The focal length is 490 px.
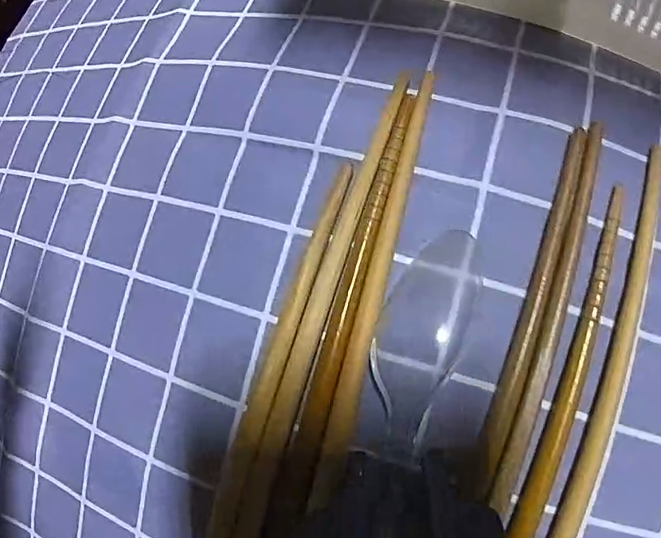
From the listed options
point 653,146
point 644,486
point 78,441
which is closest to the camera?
point 644,486

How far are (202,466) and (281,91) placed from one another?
0.125m

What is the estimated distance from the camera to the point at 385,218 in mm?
139

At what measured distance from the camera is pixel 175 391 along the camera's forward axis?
5.77 inches

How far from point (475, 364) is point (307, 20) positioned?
0.137m

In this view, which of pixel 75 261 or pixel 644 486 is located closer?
pixel 644 486

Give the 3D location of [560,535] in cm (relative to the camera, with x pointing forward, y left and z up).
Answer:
(10.7, -6.1, -7.0)

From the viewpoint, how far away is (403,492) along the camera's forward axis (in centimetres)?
12.3

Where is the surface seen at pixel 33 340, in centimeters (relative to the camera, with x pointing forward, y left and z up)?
(16.7, 11.8, -2.3)

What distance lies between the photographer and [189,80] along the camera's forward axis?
0.575 ft

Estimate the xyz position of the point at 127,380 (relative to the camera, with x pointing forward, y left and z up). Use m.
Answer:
(0.152, 0.069, -0.035)

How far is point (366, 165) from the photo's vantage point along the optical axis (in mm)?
145

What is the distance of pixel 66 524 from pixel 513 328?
171 mm

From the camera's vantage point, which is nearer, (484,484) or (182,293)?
(484,484)

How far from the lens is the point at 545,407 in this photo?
0.120 m

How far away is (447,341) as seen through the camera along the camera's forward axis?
0.130 m

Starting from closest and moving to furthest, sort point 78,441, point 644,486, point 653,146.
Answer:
1. point 644,486
2. point 653,146
3. point 78,441

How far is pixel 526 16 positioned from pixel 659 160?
0.216 feet

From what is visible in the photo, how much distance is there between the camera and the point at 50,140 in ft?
0.626

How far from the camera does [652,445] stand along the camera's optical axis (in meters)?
0.109

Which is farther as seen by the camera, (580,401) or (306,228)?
(306,228)

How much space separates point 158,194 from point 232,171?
29mm

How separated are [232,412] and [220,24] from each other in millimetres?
149
